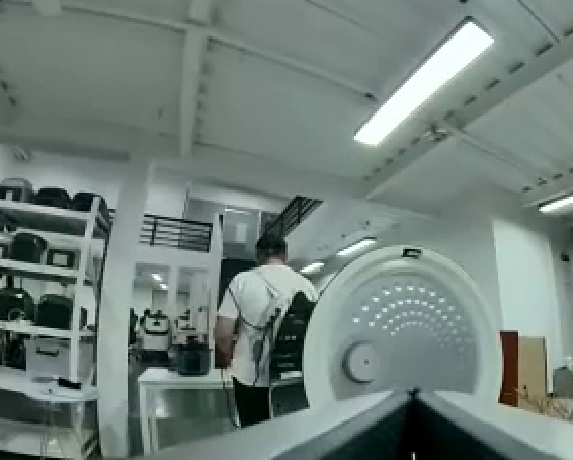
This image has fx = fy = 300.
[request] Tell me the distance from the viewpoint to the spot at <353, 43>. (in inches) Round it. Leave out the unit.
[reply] 71
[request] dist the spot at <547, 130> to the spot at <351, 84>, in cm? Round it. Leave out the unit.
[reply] 192
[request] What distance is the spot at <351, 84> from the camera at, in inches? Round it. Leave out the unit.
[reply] 83
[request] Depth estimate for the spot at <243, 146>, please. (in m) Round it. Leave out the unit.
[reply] 3.20
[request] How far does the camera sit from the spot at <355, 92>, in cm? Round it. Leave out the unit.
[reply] 222
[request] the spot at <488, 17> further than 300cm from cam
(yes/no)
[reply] No
